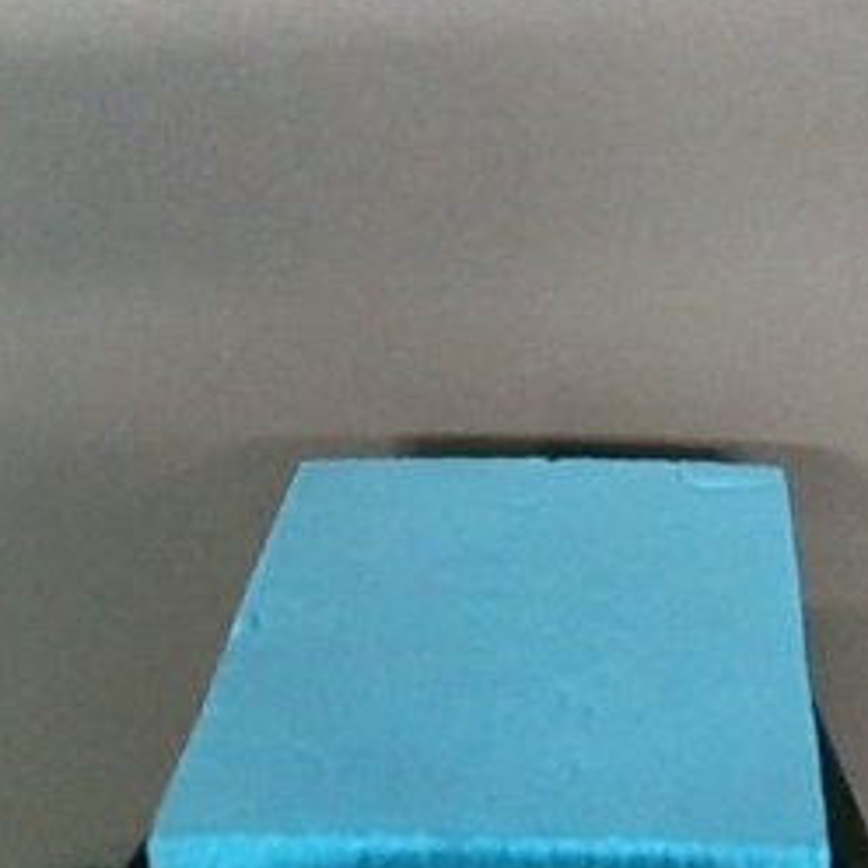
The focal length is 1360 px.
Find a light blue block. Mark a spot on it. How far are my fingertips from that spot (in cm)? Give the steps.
Where the fingertips would meet: at (527, 758), depth ≈ 16.4 cm
Light blue block: at (488, 838), depth ≈ 11.0 cm
Forward = object depth − fingertip depth = 11.0 − 16.4 = -5.4 cm
Right of the fingertips ≈ 0.0 cm
Down from the fingertips ≈ -1.3 cm
Total distance = √(forward² + right² + down²) = √((-5.4)² + 0.0² + (-1.3)²) = 5.6 cm
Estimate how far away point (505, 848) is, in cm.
11.0
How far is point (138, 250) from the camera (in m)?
0.183
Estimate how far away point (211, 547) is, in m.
0.194
